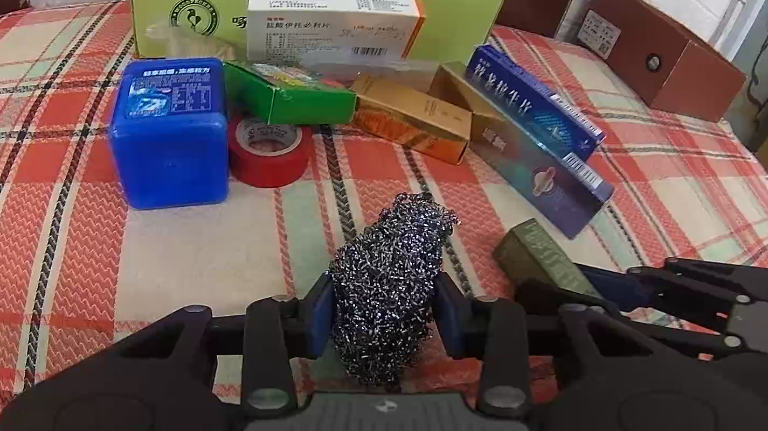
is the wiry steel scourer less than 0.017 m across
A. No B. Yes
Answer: A. No
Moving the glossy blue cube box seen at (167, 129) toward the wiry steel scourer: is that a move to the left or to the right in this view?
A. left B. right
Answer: B. right
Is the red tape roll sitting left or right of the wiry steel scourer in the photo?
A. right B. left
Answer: B. left
